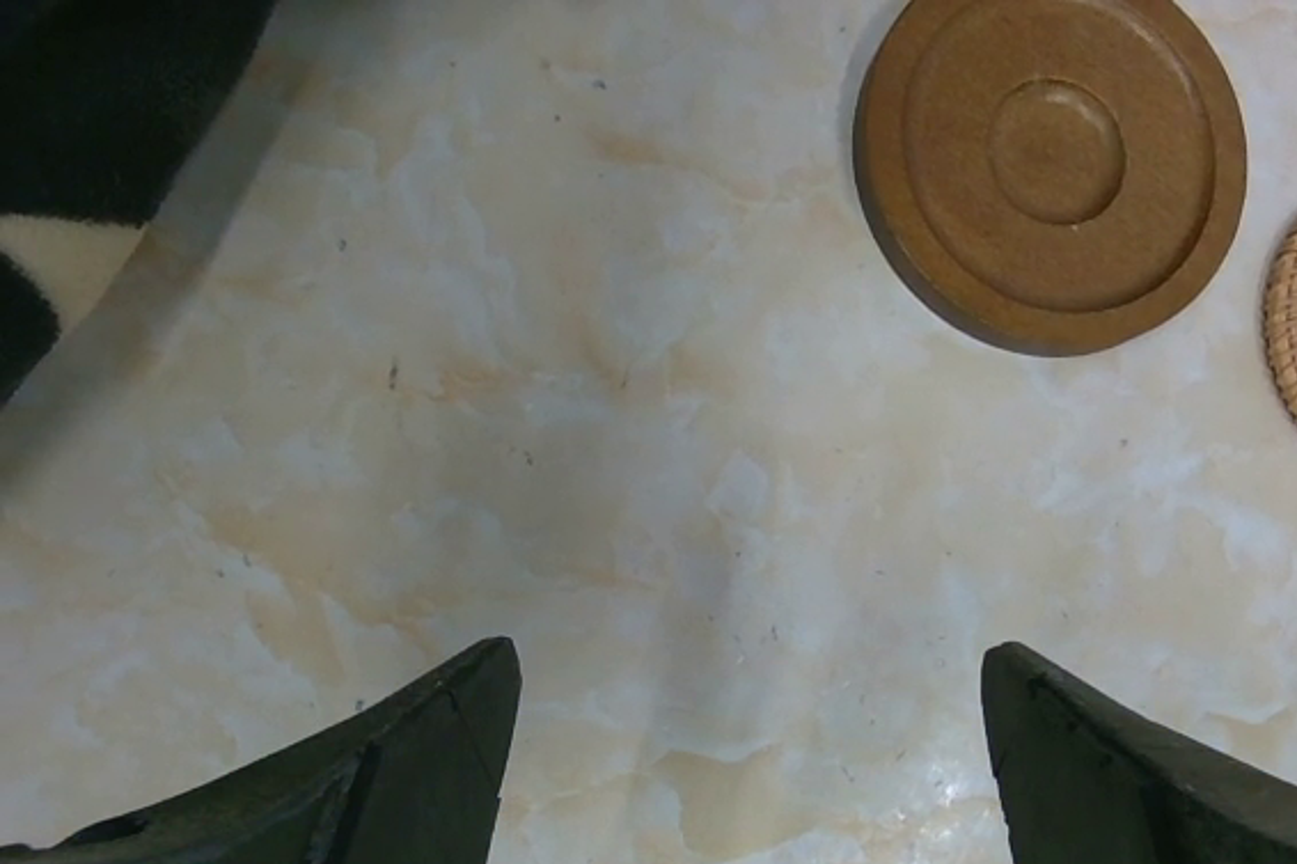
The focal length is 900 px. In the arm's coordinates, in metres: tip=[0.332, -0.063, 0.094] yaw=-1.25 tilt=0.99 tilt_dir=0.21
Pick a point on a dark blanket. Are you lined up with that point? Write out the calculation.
Dark blanket: at (115, 85)
Where the gripper would land if it went straight down: (703, 661)
Gap right in the picture ≈ -0.114 m
Gap up in the picture ≈ 0.104 m
Picture right, in the arm's axes = (cos(yaw), sin(yaw)) = (cos(-1.25), sin(-1.25)) = (0.315, -0.949)
Picture up, in the arm's axes = (-sin(yaw), cos(yaw)) = (0.949, 0.315)
Move = gap right × picture right + gap up × picture up = -0.114 × (0.315, -0.949) + 0.104 × (0.949, 0.315) = (0.063, 0.141) m
New position = tip + move = (0.332, -0.063) + (0.063, 0.141) = (0.395, 0.078) m
Length of the move = √(0.063² + 0.141²) = 0.154 m
Lined up (within 0.02 m)? 0.154 ≥ 0.02, so no
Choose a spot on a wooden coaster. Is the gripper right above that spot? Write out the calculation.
Wooden coaster: at (1050, 147)
Where the gripper would land if it went straight down: (703, 661)
Gap right in the picture ≈ 0.093 m
Gap up in the picture ≈ 0.139 m
Picture right, in the arm's axes = (cos(yaw), sin(yaw)) = (cos(-1.25), sin(-1.25)) = (0.315, -0.949)
Picture up, in the arm's axes = (-sin(yaw), cos(yaw)) = (0.949, 0.315)
Move = gap right × picture right + gap up × picture up = 0.093 × (0.315, -0.949) + 0.139 × (0.949, 0.315) = (0.161, -0.044) m
New position = tip + move = (0.332, -0.063) + (0.161, -0.044) = (0.493, -0.107) m
Length of the move = √(0.161² + (-0.044)²) = 0.167 m
Lined up (within 0.02 m)? 0.167 ≥ 0.02, so no
